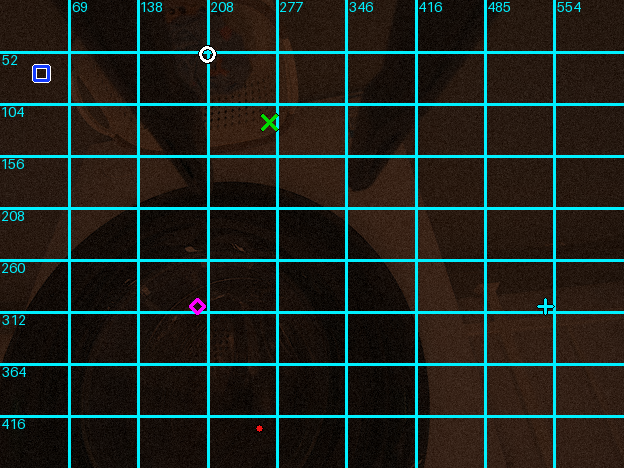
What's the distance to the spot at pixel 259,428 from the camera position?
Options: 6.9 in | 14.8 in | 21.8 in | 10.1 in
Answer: 14.8 in
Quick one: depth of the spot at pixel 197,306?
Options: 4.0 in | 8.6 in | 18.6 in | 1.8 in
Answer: 18.6 in
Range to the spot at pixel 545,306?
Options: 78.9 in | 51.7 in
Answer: 51.7 in
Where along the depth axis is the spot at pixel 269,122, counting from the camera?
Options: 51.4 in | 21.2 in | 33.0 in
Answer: 21.2 in
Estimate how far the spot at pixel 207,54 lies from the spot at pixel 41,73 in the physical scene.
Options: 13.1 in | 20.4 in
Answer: 13.1 in
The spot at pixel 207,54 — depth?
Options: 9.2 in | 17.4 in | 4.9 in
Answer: 17.4 in
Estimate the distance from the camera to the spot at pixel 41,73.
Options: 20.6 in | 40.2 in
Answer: 20.6 in
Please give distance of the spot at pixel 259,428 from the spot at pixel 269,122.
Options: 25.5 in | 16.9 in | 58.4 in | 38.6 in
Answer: 16.9 in
